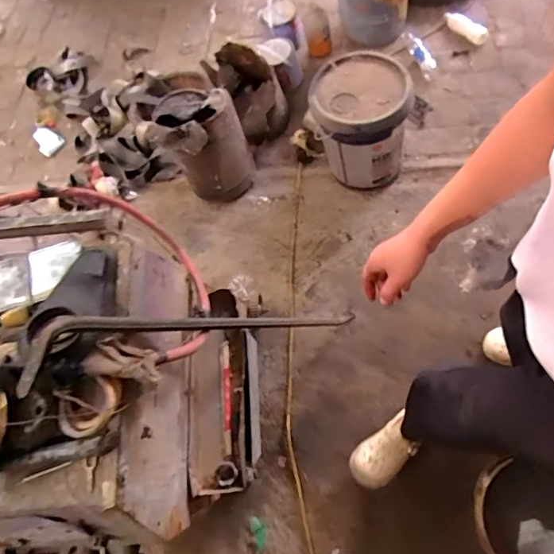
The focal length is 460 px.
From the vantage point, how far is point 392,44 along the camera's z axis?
1722mm

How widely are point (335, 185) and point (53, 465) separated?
1149 mm

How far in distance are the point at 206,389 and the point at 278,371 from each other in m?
0.425

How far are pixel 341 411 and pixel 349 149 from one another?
0.769 meters

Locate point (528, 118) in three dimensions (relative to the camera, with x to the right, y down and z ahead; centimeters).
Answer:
(25.1, -15.7, 42.1)

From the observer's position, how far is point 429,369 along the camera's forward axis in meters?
1.332

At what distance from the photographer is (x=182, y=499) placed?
2.897ft

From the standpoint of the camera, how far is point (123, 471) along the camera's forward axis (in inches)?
28.01

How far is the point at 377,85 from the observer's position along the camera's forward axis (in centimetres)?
126.4

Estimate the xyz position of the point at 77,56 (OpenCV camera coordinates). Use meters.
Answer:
(-0.801, -0.897, 1.871)

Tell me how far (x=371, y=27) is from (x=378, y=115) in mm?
658

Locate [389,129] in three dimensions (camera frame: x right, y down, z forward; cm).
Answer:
(32.1, -42.1, 125.6)

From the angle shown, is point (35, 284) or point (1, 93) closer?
point (35, 284)

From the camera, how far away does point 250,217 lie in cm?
157.0

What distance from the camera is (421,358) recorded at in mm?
1350

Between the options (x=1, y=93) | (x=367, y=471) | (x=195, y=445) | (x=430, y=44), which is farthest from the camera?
(x=1, y=93)

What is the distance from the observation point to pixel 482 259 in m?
1.385

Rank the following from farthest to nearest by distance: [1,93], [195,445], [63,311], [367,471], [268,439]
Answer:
[1,93] → [268,439] → [367,471] → [195,445] → [63,311]

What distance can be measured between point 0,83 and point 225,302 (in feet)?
5.065

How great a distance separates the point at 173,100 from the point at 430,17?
112.2 cm

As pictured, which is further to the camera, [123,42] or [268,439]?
[123,42]

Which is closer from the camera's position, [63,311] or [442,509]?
[63,311]

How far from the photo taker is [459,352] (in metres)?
1.320
